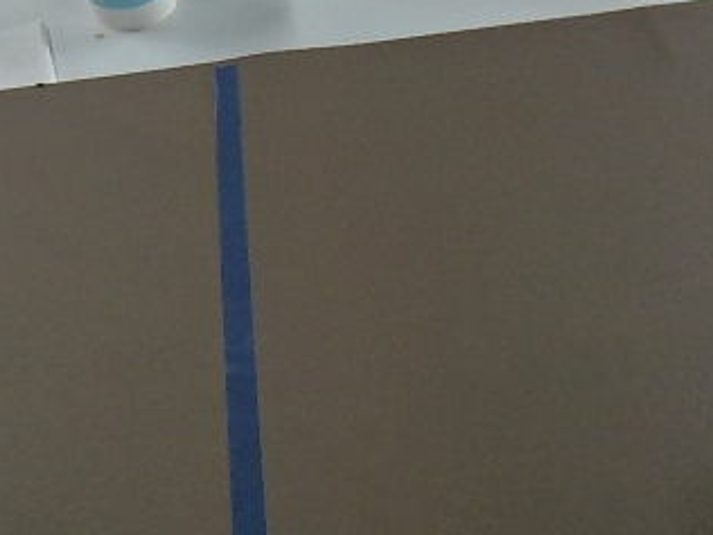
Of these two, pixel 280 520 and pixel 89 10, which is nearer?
pixel 280 520

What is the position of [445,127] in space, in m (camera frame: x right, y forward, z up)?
(0.032, 0.396, 0.051)

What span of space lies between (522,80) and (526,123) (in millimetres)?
25

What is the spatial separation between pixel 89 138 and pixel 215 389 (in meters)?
0.133

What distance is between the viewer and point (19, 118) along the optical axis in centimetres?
41.2

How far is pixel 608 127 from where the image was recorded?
0.391m

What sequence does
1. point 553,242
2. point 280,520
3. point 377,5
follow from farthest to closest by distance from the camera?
point 377,5
point 553,242
point 280,520

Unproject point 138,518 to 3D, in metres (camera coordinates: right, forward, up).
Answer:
(-0.062, 0.292, -0.072)

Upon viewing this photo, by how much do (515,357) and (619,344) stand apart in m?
0.032

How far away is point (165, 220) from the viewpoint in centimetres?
37.1

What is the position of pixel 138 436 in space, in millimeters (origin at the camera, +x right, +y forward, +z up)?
(-66, 310, -51)

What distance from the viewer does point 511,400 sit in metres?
0.314

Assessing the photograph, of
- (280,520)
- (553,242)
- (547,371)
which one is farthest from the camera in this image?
(553,242)

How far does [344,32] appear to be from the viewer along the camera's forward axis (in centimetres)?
60.7

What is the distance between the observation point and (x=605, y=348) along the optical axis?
32.6 cm

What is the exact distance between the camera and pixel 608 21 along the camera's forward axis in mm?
432

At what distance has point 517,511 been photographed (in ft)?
0.951

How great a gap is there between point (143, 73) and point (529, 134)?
0.155m

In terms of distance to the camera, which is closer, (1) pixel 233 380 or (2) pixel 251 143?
(1) pixel 233 380

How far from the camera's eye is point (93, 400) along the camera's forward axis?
1.050 ft

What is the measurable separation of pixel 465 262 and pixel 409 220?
0.027 metres

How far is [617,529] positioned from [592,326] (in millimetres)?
70

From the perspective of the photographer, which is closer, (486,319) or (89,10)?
(486,319)
